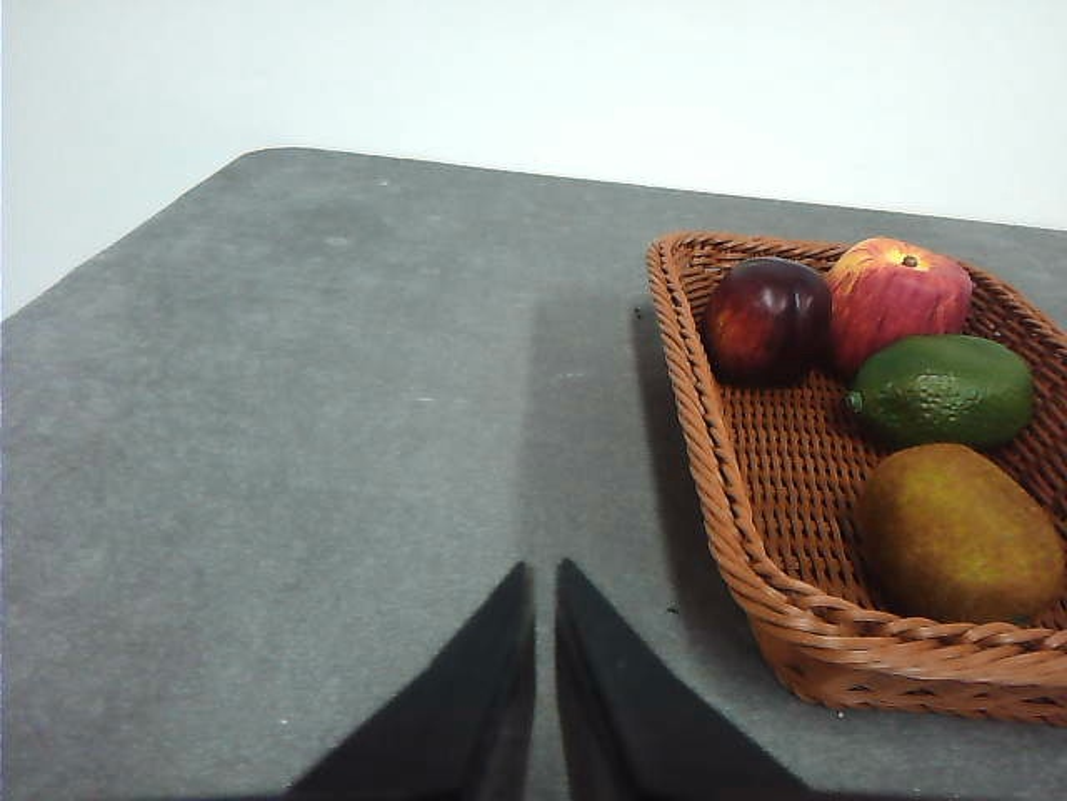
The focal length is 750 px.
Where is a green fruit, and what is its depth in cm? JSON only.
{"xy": [942, 389], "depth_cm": 32.2}
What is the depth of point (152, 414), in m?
0.34
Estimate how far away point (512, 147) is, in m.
0.69
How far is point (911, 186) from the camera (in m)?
0.70
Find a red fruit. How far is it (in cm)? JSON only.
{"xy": [899, 299], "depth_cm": 35.9}
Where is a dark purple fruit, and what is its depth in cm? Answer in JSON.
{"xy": [767, 319], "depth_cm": 36.0}
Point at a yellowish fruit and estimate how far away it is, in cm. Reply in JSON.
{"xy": [959, 531], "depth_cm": 24.3}
